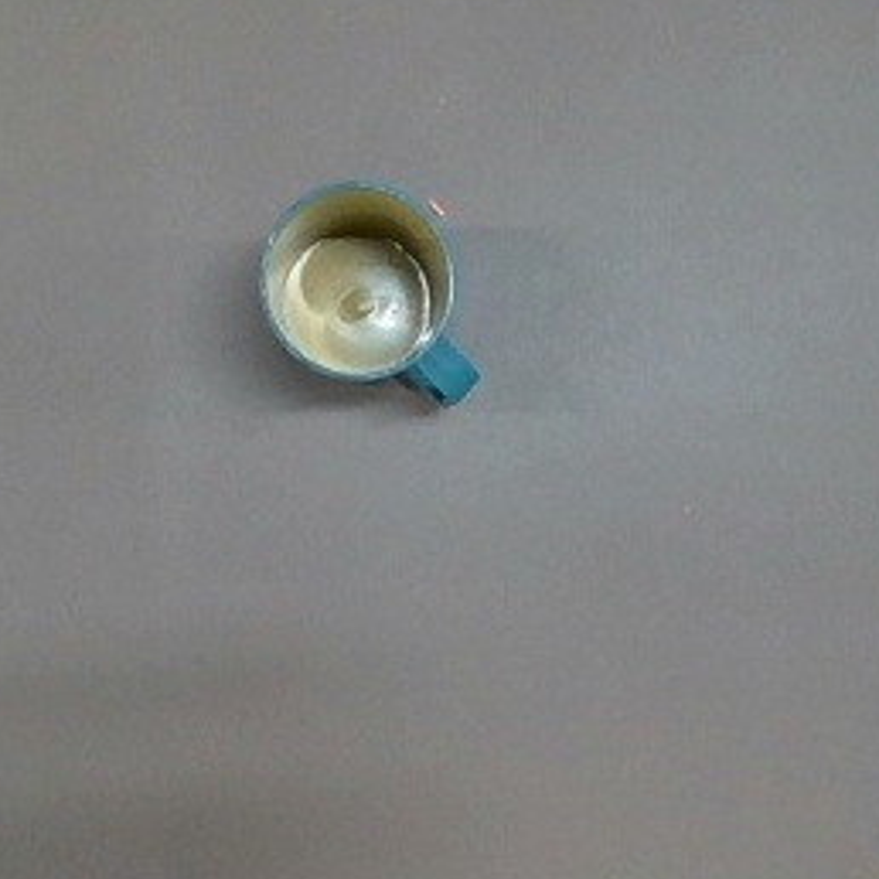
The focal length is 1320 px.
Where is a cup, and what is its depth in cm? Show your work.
Location: (356, 260)
Edge pixels: (334, 184), (380, 380)
Span in the image = √((380 - 334)² + (380 - 184)²) = 201 px
Actual span ≈ 9.9 cm
Distance = focal length · actual span / span in the image = 1320 · 9.9 / 201 = 65.0 cm
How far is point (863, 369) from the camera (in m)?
0.66
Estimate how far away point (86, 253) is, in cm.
64.3
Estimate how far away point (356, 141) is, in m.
0.65
